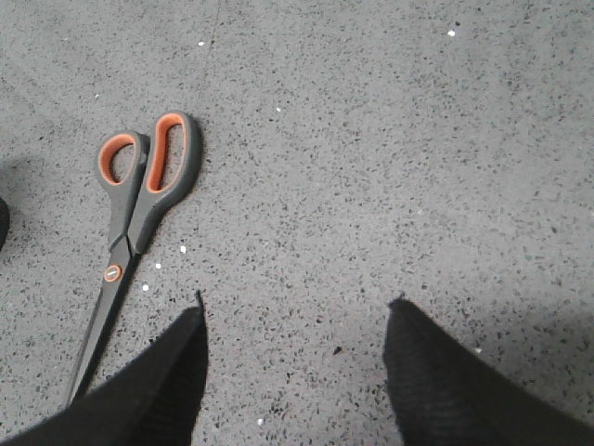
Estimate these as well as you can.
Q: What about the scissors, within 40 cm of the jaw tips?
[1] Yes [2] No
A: 1
